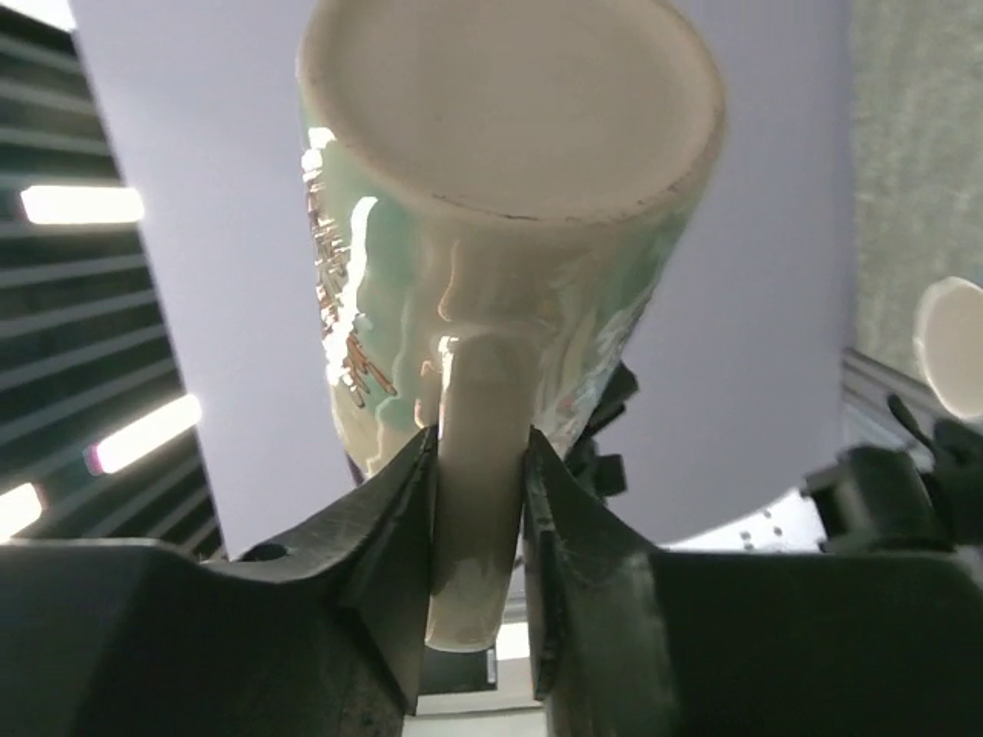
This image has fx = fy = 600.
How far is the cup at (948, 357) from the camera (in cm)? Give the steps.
Real size: about 8.0 cm
Edges: (948, 278), (948, 410)
Apparent size = 410 - 278 = 132 px
Distance from the camera = focal length * real size / apparent size = 600 * 8.0 / 132 = 36.4 cm
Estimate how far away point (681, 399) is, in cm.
76.7
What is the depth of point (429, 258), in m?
0.111
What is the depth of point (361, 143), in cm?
10.4
